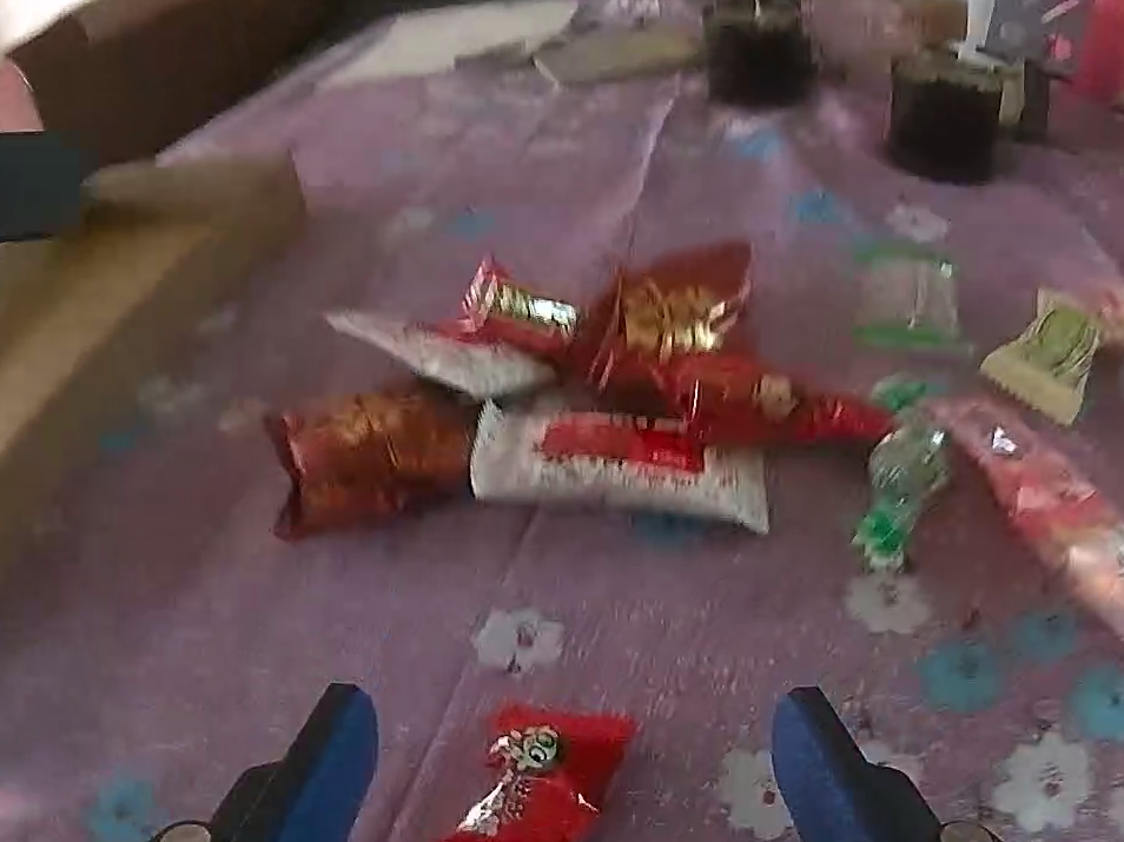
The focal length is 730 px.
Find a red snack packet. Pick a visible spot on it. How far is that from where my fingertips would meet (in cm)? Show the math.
Where the fingertips would meet: pixel (575, 705), depth ≈ 12.9 cm
Red snack packet: pixel (364, 458), depth ≈ 19.1 cm
Ahead = object depth - fingertip depth = 19.1 - 12.9 = 6.2 cm
Right of the fingertips ≈ -5.6 cm
Down from the fingertips ≈ -4.9 cm
Total distance = √(ahead² + right² + down²) = √(6.2² + (-5.6)² + (-4.9)²) = 9.7 cm
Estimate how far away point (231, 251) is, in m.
0.295
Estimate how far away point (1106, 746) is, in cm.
12.8
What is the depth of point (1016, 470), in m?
0.162
